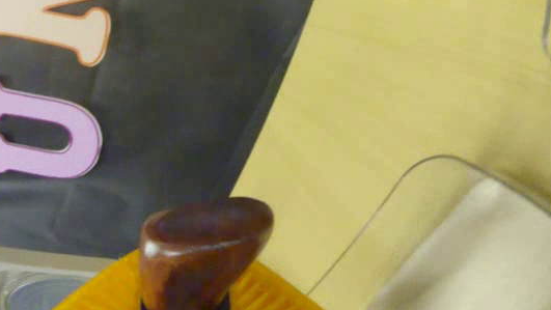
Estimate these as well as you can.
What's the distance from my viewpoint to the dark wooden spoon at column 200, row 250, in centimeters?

Approximately 7.8 cm.

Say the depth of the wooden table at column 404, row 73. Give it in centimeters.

I'd estimate 38.0 cm.

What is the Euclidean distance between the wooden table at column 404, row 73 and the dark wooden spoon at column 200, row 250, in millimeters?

My estimate is 376 mm.

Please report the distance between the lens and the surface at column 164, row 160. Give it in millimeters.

About 725 mm.

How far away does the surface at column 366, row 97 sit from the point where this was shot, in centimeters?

Around 43.3 cm.

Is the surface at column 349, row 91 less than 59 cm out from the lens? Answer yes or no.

yes

